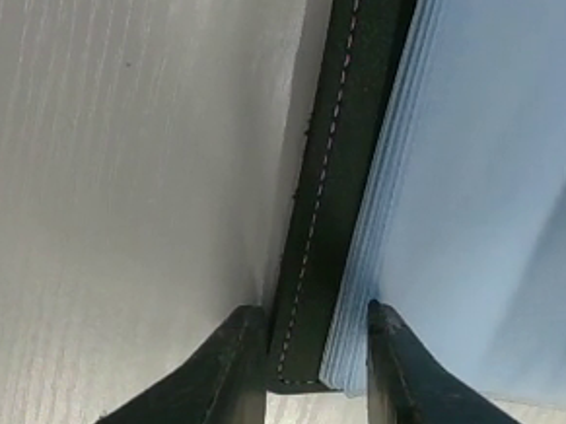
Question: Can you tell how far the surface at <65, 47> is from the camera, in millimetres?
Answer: 119 millimetres

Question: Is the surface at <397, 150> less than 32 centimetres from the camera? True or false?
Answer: True

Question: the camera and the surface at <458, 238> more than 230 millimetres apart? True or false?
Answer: False

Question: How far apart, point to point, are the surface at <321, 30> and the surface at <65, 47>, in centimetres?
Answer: 4.1 centimetres

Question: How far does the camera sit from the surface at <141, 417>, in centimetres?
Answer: 8.9 centimetres

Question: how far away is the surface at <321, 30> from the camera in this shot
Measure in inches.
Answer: 4.9 inches

